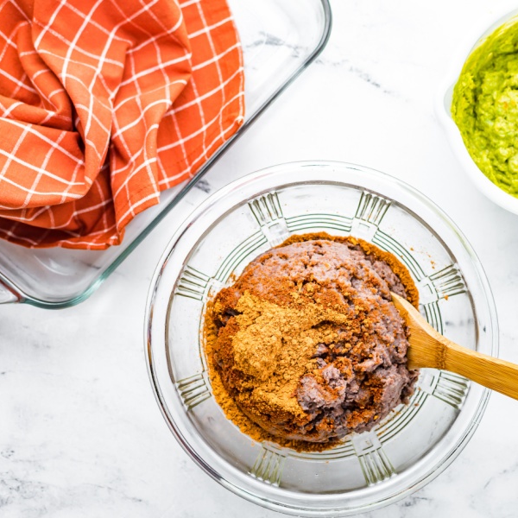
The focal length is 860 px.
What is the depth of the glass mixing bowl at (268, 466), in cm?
55.4
